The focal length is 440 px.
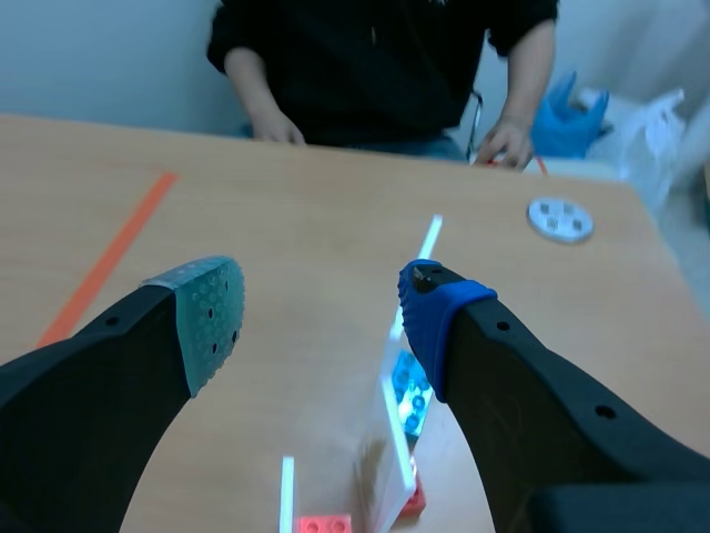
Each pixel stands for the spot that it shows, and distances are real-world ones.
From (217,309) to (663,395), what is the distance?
1.390 ft

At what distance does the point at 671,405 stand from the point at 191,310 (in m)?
0.431

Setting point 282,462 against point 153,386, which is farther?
point 282,462

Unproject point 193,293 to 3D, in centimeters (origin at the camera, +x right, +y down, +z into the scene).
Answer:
(-3.3, 0.6, 8.5)

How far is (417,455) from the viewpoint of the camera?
323 millimetres

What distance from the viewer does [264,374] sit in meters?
0.357

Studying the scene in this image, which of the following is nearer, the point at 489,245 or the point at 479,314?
the point at 479,314

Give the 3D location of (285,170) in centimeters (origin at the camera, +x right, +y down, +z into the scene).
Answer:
(-9.7, -12.0, 55.4)

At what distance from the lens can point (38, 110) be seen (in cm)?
95.0

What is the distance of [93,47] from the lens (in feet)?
2.859

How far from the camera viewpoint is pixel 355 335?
392 mm

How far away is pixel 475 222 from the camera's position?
1.691 feet

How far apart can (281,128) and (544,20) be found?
1.573 feet

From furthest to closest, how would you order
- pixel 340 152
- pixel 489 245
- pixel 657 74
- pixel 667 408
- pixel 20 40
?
pixel 657 74 → pixel 20 40 → pixel 340 152 → pixel 489 245 → pixel 667 408

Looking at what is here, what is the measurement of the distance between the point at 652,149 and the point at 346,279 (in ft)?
4.058

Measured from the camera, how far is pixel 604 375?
386 millimetres

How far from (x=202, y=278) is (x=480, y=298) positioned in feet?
0.180

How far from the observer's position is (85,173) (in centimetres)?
51.6

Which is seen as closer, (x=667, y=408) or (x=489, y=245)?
(x=667, y=408)

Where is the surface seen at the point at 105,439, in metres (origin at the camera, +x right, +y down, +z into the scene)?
(-0.038, 0.026, 0.064)

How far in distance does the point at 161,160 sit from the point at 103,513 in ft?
1.819

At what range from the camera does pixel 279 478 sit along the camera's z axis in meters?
0.303

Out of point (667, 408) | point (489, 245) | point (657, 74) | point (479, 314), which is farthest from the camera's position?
point (657, 74)
